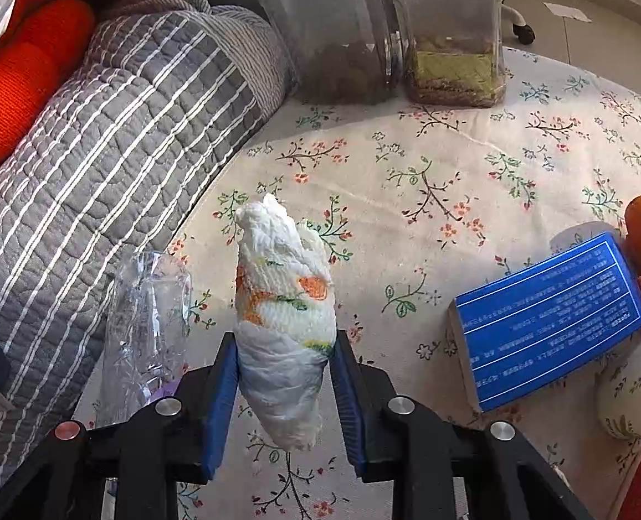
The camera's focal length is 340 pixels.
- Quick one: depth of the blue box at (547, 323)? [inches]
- Around 5.1 inches.
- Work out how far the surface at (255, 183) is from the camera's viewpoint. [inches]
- Around 10.6 inches.
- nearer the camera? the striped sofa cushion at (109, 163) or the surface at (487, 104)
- The striped sofa cushion at (109, 163).
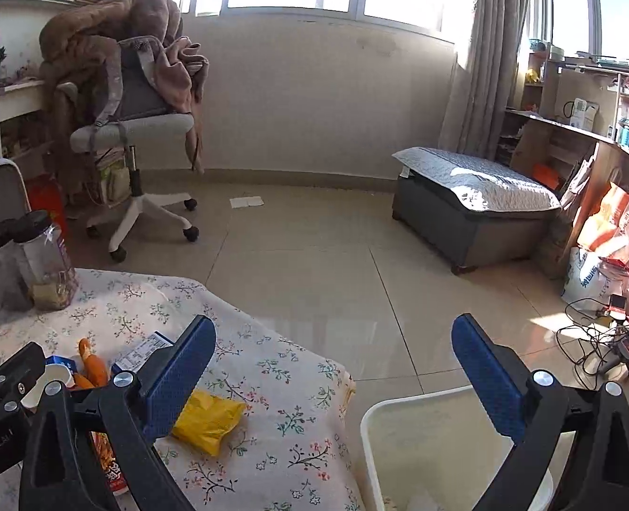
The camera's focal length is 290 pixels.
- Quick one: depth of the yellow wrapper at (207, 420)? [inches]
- Around 10.3 inches.
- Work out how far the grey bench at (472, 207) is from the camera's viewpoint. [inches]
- Around 33.2 inches.
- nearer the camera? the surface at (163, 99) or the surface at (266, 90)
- The surface at (163, 99).
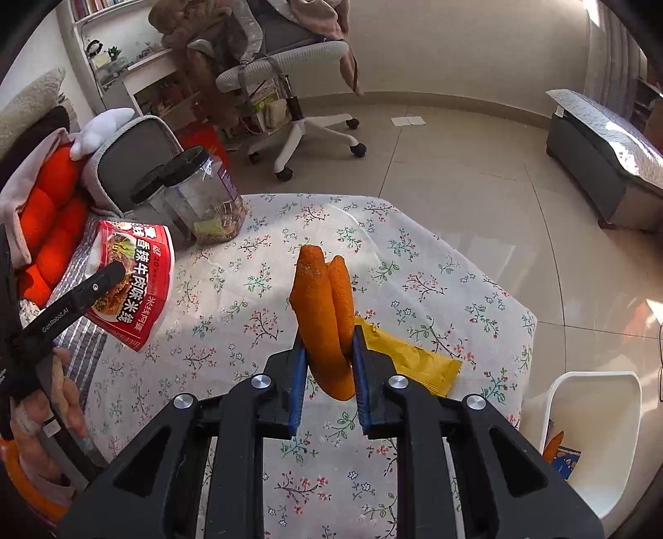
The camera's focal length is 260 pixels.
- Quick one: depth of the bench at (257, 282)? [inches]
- Around 14.0 inches.
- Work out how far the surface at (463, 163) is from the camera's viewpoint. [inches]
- Around 33.5 inches.
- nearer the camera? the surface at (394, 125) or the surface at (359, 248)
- The surface at (359, 248).
